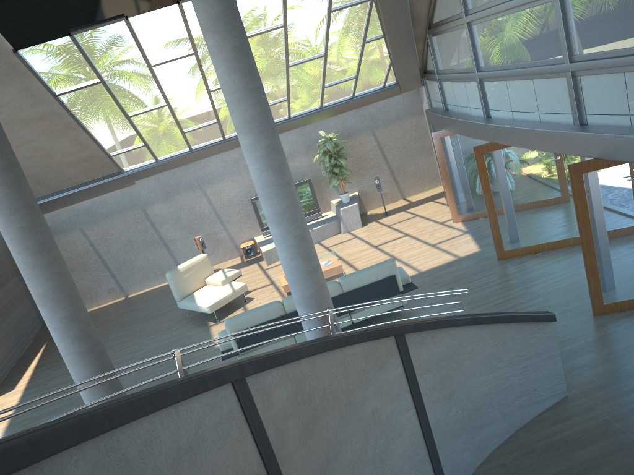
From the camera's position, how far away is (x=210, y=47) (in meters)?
4.94

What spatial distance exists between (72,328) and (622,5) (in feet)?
20.5

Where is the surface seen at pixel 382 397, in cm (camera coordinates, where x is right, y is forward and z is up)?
(49, 408, -119)

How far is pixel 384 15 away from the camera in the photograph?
31.6 feet

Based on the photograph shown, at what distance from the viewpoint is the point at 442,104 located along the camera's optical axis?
11366 mm

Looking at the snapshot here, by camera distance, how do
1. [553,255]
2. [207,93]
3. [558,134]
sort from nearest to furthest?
1. [558,134]
2. [553,255]
3. [207,93]

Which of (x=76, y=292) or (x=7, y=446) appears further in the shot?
(x=76, y=292)

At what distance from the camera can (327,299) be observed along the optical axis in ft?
18.7

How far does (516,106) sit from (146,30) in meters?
5.48

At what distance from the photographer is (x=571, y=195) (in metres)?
8.63

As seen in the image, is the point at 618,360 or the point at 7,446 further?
the point at 618,360

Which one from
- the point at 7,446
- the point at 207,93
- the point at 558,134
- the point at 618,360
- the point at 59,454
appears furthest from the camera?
the point at 207,93

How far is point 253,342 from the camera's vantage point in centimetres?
782

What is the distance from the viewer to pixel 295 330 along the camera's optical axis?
7.90m

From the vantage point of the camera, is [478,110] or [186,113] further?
[186,113]

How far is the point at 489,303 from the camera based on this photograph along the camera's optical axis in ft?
26.0

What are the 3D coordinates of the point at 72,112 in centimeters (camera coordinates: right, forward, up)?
(-408, 918, 210)

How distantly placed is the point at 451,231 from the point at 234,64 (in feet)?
24.0

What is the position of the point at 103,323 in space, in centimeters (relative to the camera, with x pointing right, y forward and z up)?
(-479, 1229, -193)

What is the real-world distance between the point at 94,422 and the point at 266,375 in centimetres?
139

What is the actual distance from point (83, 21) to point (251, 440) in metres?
6.65

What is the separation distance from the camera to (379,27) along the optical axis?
33.2 ft

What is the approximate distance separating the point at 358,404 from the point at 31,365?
9637mm
